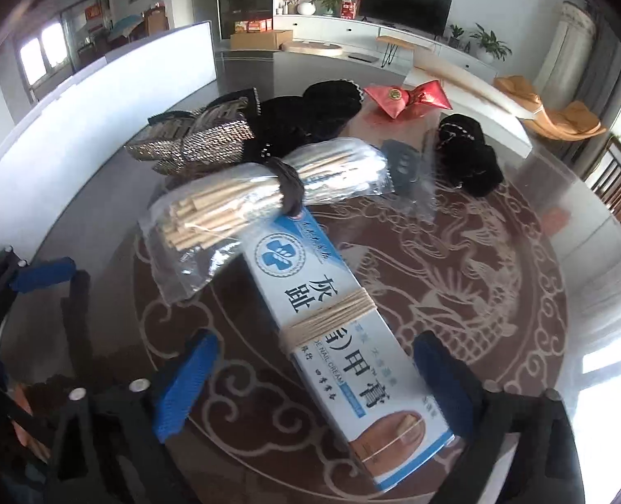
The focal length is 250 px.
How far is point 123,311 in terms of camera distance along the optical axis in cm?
11.6

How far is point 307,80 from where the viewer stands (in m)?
0.28

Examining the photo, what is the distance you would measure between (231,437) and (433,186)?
0.20 metres

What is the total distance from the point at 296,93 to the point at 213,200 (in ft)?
0.76

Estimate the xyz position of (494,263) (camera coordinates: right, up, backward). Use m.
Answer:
(0.130, -0.007, -0.144)

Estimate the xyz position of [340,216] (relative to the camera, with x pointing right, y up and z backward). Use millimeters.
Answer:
(19, 22, -156)

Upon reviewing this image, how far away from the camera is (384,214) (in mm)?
158

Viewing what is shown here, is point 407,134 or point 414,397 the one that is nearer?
point 414,397

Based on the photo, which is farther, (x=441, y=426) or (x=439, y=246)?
(x=439, y=246)

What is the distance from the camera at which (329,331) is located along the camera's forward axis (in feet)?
0.31

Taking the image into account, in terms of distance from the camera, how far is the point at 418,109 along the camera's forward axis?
220 millimetres

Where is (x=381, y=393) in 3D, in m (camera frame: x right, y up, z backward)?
(0.026, -0.053, -0.081)

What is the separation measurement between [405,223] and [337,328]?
93 millimetres

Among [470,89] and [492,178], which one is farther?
[470,89]

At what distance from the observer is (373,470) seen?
0.209 feet

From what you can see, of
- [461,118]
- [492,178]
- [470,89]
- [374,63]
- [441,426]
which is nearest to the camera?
[441,426]

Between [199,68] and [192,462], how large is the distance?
0.40 meters

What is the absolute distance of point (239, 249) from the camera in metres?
0.10

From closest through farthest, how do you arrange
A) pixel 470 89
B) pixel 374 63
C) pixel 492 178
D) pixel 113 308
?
pixel 113 308 < pixel 492 178 < pixel 470 89 < pixel 374 63

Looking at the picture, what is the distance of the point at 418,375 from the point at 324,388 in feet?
0.12

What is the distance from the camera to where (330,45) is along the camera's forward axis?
1899 mm

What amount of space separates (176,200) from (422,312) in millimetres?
131

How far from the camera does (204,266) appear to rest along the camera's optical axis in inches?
3.67
